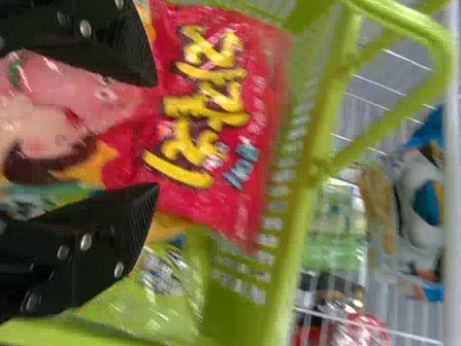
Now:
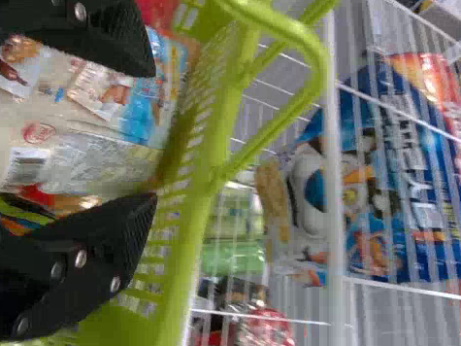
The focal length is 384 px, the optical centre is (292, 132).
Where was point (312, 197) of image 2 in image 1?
[421, 208]
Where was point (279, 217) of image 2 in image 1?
[384, 225]
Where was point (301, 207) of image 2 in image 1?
[408, 217]
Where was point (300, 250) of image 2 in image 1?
[405, 262]
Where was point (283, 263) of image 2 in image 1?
[386, 273]
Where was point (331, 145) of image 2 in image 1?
[455, 167]
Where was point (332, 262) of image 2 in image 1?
[453, 302]
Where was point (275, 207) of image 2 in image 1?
[379, 213]
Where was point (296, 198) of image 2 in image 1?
[403, 207]
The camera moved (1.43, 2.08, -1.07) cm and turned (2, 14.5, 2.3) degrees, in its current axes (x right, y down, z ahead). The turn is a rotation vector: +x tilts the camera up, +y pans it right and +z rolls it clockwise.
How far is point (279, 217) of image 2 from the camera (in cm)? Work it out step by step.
Match in image 1: (384, 225)
Lens distortion: small
Corrected for the turn = (384, 225) rotated by (-2, -14.5, -2.3) degrees = (289, 235)
Parallax in y = 235 - 217 = 18 px
Pixels from centre = 235 - 132 = 103 px
Depth = (focal length * move down - pixels from centre * move ahead) / parallax = (384 * 2.08 - 103 * (-1.07)) / 18 = (798.72 - (-110.21)) / 18 = 908.93 / 18 = 50.5 cm
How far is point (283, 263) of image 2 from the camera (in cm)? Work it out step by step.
Match in image 1: (386, 273)
Lens distortion: small
Corrected for the turn = (386, 273) rotated by (-2, -14.5, -2.3) degrees = (293, 282)
Parallax in y = 282 - 263 = 19 px
Pixels from centre = 282 - 132 = 150 px
Depth = (focal length * move down - pixels from centre * move ahead) / parallax = (384 * 2.08 - 150 * (-1.07)) / 19 = (798.72 - (-160.5)) / 19 = 959.22 / 19 = 50.5 cm
